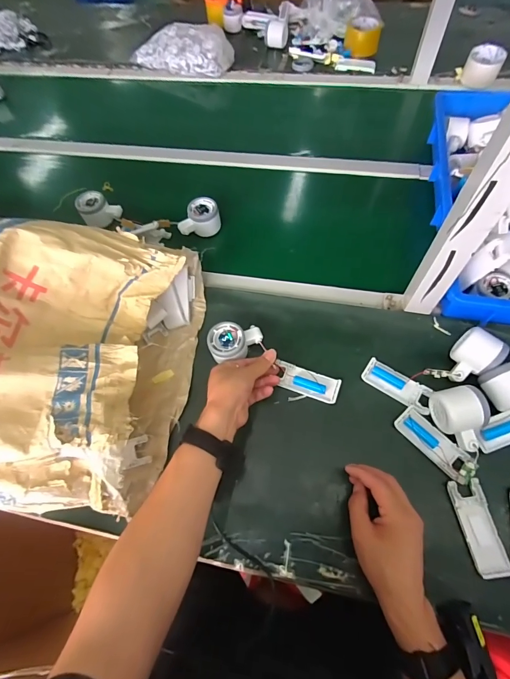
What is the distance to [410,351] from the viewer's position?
54.2 centimetres

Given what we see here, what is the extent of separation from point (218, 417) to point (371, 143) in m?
1.014

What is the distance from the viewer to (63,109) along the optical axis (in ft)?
3.807

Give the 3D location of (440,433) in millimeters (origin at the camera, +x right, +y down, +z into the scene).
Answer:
(261, 132, 483)

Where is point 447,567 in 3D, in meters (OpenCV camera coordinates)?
(0.236, 0.281, 0.422)

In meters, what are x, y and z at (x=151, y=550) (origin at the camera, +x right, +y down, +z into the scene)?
(-0.098, 0.200, 0.326)

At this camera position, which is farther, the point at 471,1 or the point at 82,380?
the point at 471,1

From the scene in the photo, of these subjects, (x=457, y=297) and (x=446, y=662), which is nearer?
(x=446, y=662)

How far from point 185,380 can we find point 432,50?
0.992 meters

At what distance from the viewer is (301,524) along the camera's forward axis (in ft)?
1.480

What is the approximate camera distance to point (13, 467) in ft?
1.272

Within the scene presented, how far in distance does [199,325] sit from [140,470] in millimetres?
247

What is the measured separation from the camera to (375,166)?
784 millimetres

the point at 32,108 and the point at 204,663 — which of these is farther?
the point at 32,108

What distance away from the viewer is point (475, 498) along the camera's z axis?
1.456ft

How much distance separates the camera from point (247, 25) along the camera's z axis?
109.5 centimetres

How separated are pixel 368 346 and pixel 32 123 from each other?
1.344 metres

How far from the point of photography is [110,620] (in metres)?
0.286

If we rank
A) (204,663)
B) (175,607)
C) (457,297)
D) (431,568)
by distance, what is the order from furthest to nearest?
(457,297)
(431,568)
(204,663)
(175,607)

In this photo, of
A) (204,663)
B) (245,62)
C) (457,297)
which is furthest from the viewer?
(245,62)

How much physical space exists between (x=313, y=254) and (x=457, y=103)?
0.470 meters

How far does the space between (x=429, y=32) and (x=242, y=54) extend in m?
0.532

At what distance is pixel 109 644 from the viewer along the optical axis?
0.275m
